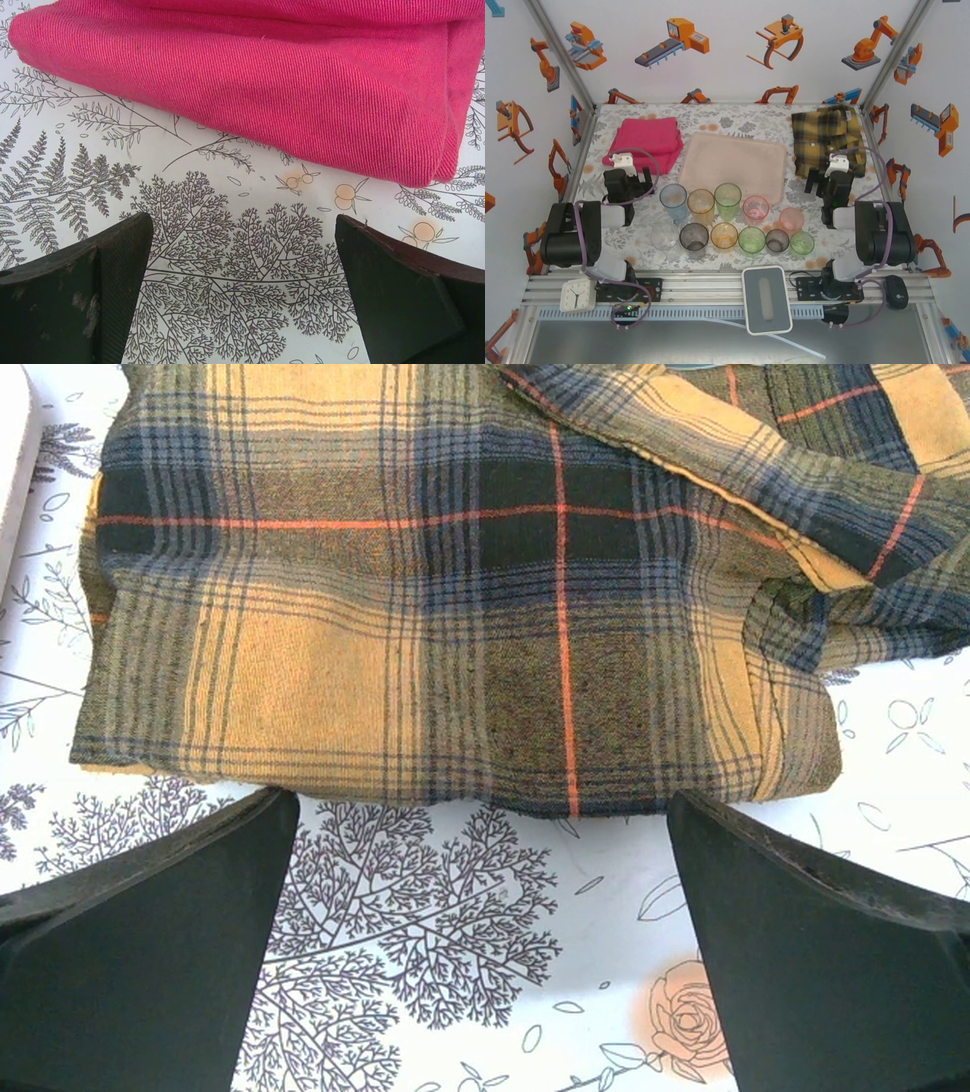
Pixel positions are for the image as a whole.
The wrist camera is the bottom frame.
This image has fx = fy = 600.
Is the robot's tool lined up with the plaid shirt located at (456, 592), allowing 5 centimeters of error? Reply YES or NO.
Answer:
YES.
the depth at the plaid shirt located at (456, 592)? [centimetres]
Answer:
16.0 centimeters.
